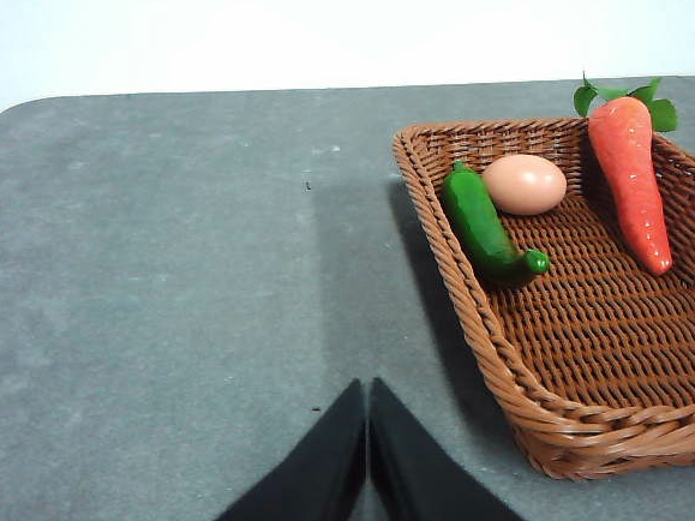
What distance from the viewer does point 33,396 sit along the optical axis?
282 mm

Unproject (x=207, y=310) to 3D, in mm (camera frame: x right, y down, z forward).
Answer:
(-85, 30, 335)

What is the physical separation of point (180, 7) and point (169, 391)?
20.23 inches

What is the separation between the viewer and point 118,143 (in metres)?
0.558

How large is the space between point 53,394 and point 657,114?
441 millimetres

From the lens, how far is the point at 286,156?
52.4cm

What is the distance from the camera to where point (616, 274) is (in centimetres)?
33.5

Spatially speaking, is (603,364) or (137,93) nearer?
(603,364)

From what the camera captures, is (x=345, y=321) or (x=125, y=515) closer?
(x=125, y=515)

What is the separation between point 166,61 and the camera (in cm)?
66.8

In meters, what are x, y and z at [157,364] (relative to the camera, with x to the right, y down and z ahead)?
(-0.102, 0.056, 0.298)

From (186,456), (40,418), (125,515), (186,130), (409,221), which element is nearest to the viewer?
(125,515)

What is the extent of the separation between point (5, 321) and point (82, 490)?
0.472ft

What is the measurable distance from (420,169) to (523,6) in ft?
1.446

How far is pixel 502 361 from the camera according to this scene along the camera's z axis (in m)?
0.202

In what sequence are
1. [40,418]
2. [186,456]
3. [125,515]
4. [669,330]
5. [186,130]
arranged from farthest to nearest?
[186,130]
[669,330]
[40,418]
[186,456]
[125,515]

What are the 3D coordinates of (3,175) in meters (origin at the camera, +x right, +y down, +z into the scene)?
(-0.305, -0.075, 0.498)

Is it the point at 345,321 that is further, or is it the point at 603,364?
the point at 345,321

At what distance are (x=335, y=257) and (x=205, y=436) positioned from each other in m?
0.159

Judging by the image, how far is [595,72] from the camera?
72.1 cm

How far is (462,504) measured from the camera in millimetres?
73

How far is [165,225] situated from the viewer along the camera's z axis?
1.379ft

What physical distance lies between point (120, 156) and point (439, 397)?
405 millimetres
